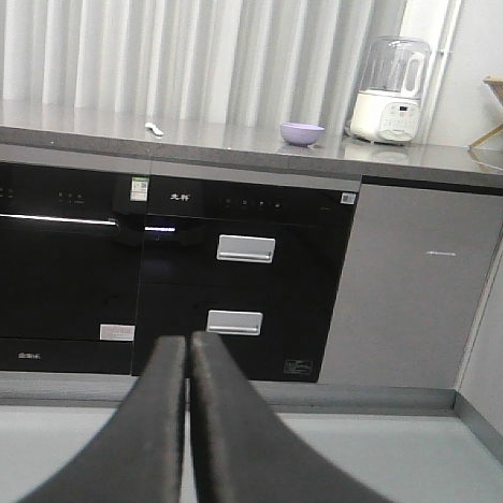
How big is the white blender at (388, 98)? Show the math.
True span: about 35.5 cm
Edge pixels: (381, 140), (400, 38)
Apparent span = sqrt((400 - 381)^2 + (140 - 38)^2) = 104 px
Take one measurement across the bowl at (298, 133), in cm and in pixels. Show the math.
True span: about 10.8 cm
Edge pixels: (281, 132), (318, 136)
Apparent span = sqrt((318 - 281)^2 + (136 - 132)^2) = 37 px
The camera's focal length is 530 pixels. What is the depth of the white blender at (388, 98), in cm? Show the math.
Depth = focal length * true span / apparent span = 530 * 35.5 / 104 = 180.9 cm
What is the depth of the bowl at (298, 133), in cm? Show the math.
Depth = focal length * true span / apparent span = 530 * 10.8 / 37 = 154.7 cm
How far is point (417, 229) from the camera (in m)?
1.523
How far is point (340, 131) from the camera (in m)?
2.052
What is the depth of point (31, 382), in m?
1.559
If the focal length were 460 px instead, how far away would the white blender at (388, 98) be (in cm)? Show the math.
Depth = focal length * true span / apparent span = 460 * 35.5 / 104 = 157.0 cm
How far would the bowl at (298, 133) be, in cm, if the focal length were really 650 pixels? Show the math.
Depth = focal length * true span / apparent span = 650 * 10.8 / 37 = 189.7 cm
